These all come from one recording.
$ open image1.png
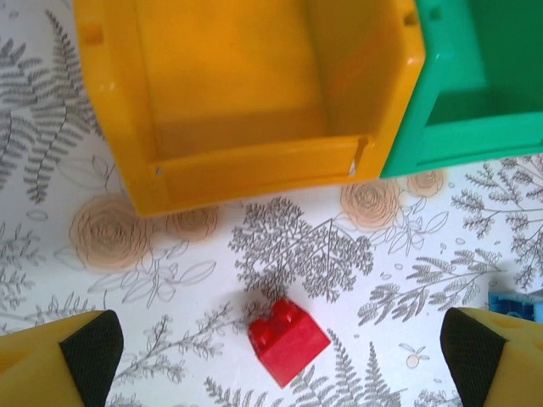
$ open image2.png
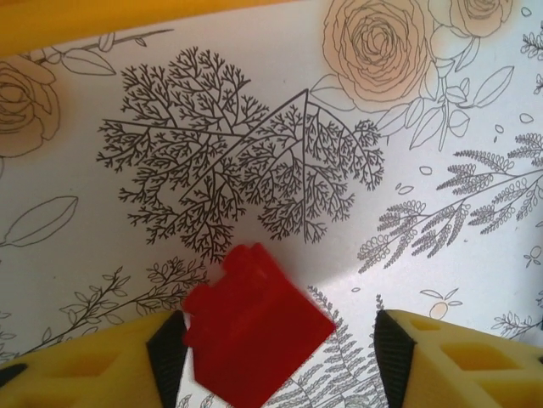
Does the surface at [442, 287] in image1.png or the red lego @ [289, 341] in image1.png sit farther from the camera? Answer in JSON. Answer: {"value": "surface at [442, 287] in image1.png"}
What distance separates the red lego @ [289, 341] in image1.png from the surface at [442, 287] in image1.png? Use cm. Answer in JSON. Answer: {"value_cm": 11.3}
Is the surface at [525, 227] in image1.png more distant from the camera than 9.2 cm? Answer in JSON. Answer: {"value": true}
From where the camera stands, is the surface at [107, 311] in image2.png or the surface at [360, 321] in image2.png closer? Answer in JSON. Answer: {"value": "surface at [107, 311] in image2.png"}
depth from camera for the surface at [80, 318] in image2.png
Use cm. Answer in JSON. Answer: {"value_cm": 9.4}
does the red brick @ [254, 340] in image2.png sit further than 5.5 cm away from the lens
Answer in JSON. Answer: {"value": true}
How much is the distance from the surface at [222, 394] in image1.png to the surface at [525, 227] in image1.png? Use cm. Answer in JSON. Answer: {"value_cm": 22.4}
